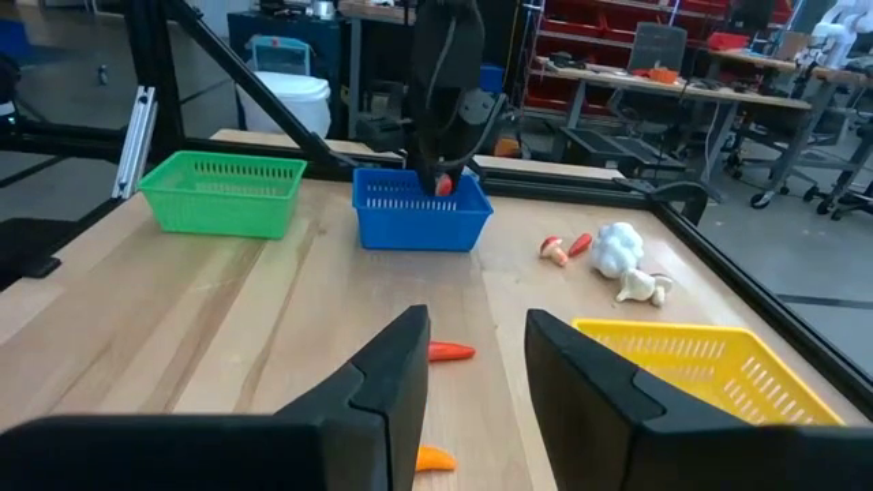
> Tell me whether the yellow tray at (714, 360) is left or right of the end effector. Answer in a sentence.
Horizontally, the yellow tray at (714, 360) is offset from the gripper to the right.
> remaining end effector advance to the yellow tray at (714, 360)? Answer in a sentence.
Along the tool axis, the yellow tray at (714, 360) sits beyond the tool tip by 203 millimetres.
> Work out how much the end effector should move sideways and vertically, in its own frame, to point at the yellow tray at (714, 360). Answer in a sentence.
Aligning the claw with the yellow tray at (714, 360) in the gripper frame takes 210 millimetres right and 152 millimetres down.
